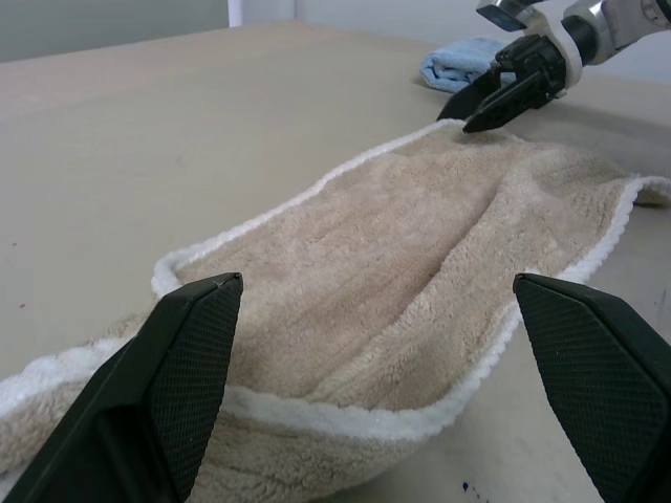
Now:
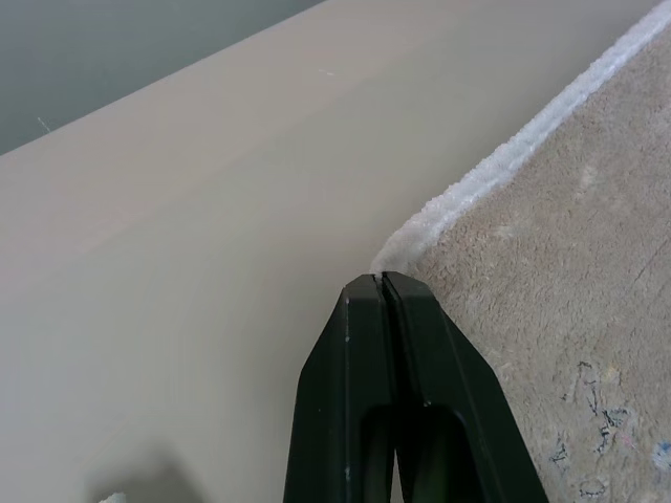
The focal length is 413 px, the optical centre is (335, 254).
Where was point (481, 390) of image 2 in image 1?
on the gripper
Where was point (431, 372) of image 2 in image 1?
on the gripper
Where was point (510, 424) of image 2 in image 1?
on the gripper
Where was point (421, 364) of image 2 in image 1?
on the gripper
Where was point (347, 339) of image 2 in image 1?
on the gripper
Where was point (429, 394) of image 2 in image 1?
on the gripper
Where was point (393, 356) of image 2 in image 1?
on the gripper
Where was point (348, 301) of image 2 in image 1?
on the gripper
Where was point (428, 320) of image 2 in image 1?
on the gripper
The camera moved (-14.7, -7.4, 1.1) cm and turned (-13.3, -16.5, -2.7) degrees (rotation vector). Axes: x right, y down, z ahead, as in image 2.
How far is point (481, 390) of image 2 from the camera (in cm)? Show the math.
Same point in image 1: it moves with the camera, so can't triangulate
Depth ≈ 6.1 cm
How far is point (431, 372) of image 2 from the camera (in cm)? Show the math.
Same point in image 1: it moves with the camera, so can't triangulate
Depth ≈ 6.2 cm
